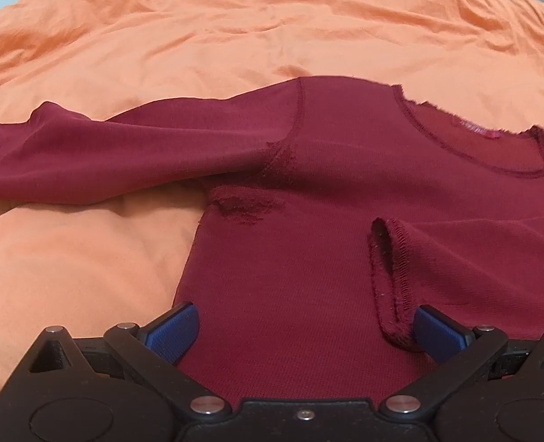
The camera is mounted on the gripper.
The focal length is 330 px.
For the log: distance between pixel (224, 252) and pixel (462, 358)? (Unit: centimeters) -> 14.2
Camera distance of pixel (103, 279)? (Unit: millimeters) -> 164
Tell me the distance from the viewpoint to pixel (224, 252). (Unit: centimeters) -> 19.0
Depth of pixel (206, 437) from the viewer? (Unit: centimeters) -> 5.0
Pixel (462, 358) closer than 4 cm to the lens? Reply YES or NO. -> NO
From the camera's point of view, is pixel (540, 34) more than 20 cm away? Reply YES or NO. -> YES
